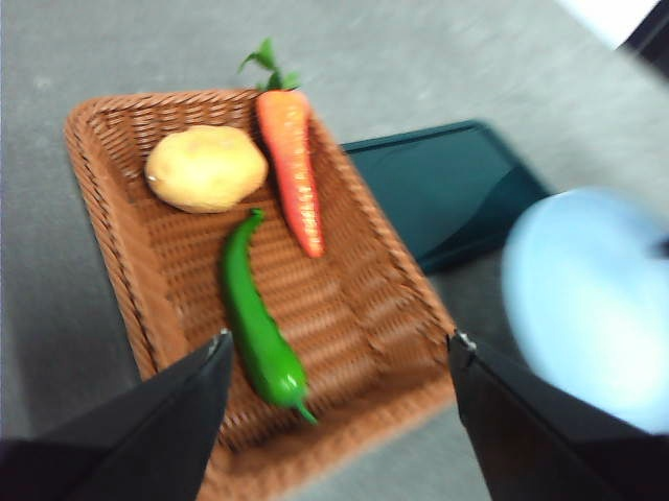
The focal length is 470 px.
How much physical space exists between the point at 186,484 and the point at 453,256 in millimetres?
376

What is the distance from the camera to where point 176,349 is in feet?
0.94

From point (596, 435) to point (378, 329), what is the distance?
0.922 ft

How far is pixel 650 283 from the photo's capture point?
386 mm

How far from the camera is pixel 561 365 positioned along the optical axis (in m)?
0.34

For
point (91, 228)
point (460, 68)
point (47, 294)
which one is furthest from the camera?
point (460, 68)

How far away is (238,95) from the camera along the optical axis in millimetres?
393

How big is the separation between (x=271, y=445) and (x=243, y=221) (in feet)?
0.55

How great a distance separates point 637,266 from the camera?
15.40 inches

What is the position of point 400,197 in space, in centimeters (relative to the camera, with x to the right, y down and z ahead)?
(5.8, -5.3, 47.2)

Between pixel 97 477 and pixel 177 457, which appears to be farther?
pixel 177 457

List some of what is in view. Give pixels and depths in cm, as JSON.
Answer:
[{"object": "wicker basket", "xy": [116, 252], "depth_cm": 28.7}, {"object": "orange carrot", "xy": [291, 168], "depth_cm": 37.5}, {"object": "glossy dark-green pepper", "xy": [256, 318], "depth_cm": 31.5}]

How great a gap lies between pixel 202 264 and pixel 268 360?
0.330 ft

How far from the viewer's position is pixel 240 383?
31.4 cm

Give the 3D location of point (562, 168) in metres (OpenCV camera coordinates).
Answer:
(0.277, -0.104, 0.600)

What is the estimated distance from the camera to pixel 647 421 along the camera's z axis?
0.34 metres

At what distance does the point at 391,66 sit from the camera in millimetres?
609
